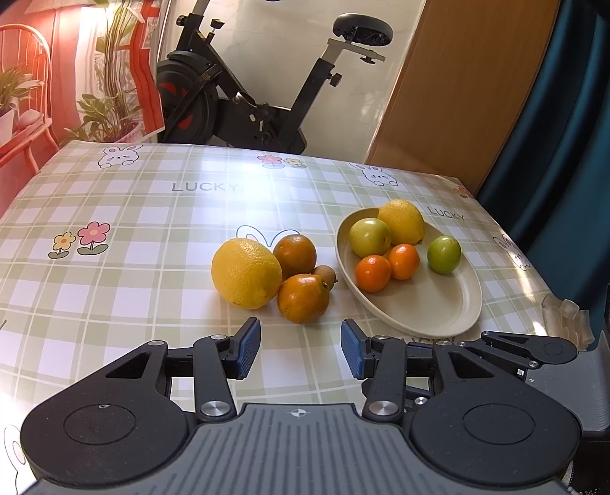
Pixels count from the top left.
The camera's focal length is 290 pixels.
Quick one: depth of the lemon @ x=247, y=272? 21.5 centimetres or so.
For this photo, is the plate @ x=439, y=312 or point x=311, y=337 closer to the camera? The nearer one is point x=311, y=337.
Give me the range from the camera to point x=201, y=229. It's about 30.1 centimetres away.
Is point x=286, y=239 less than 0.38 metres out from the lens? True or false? True.
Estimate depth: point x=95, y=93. 65.6 centimetres, roughly.
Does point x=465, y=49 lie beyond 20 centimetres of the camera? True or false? True.
